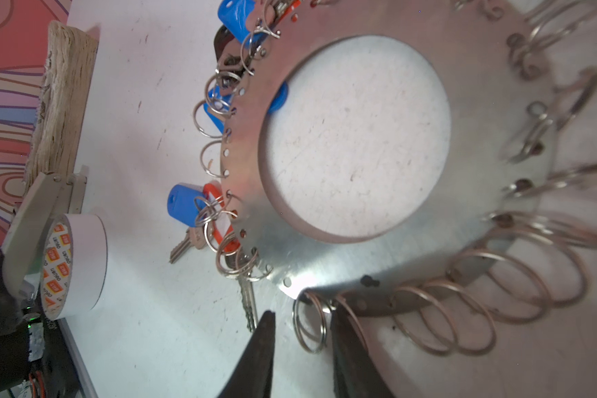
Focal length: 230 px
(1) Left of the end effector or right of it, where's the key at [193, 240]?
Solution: Left, as far as I can tell.
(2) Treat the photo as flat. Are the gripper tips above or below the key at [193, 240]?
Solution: In the photo, the gripper tips are below the key at [193, 240].
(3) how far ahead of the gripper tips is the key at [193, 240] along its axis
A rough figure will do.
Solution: Roughly 6 cm ahead of the tips.
